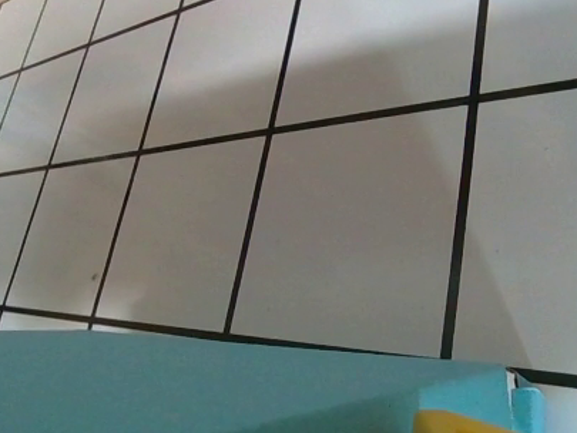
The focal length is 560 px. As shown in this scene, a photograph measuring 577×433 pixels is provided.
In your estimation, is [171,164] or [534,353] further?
[171,164]

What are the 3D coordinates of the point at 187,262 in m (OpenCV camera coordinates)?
(-0.049, 0.023, 0.276)

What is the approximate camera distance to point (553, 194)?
0.183 metres

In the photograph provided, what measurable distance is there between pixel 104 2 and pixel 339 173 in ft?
0.954

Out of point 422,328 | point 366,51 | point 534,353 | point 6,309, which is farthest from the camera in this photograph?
point 6,309

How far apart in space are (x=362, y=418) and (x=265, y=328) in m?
0.153

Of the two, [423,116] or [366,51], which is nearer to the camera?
[423,116]

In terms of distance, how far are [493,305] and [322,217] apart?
0.081 metres

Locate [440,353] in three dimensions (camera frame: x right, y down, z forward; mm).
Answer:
(51, 46, 186)

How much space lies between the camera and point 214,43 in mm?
329

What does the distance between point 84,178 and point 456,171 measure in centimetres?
24.7

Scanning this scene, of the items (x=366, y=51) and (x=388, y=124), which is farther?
(x=366, y=51)

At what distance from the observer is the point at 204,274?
267 mm

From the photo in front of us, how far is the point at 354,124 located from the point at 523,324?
0.112 meters

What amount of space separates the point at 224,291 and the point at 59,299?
13.1 centimetres

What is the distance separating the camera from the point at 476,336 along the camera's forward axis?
0.181m

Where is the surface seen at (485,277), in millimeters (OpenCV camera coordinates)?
(66, 20, 187)

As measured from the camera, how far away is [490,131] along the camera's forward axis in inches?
8.05

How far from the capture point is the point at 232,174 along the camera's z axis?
0.279 meters

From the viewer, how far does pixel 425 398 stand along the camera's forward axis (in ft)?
0.329

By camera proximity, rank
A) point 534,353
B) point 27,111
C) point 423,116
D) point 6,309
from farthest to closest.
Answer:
point 27,111 → point 6,309 → point 423,116 → point 534,353

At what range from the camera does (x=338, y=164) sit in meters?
0.241

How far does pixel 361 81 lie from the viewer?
25.1 cm
